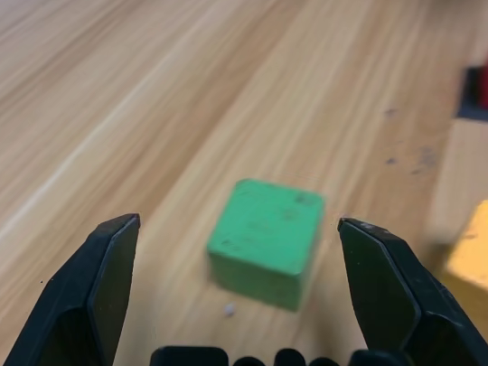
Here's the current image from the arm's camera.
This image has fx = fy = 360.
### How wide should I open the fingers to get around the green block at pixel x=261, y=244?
About 0.039 m.

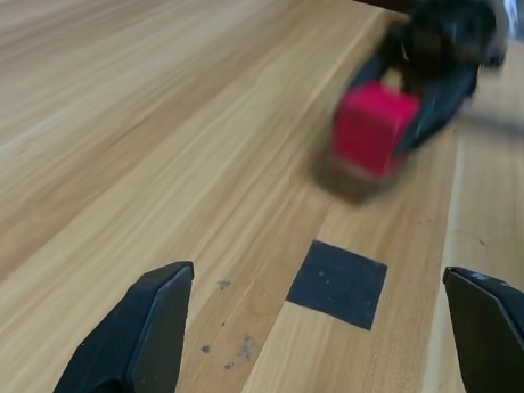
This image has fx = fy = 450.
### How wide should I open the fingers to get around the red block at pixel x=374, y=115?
About 0.045 m.

